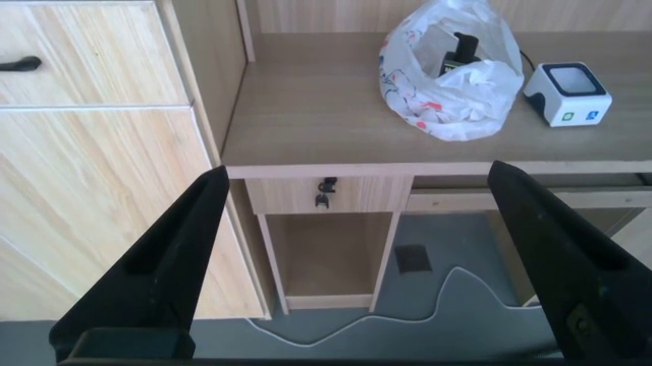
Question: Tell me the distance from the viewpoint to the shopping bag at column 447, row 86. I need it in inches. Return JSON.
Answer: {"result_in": 19.2}

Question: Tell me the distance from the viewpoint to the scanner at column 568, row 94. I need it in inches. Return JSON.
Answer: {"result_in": 21.8}

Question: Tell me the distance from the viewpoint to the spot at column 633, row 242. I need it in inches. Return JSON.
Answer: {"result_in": 30.2}

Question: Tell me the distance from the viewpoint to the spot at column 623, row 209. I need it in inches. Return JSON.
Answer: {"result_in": 27.3}

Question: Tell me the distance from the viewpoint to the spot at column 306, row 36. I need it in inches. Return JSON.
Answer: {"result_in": 30.5}

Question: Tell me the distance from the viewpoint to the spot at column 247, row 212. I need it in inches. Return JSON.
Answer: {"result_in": 26.6}

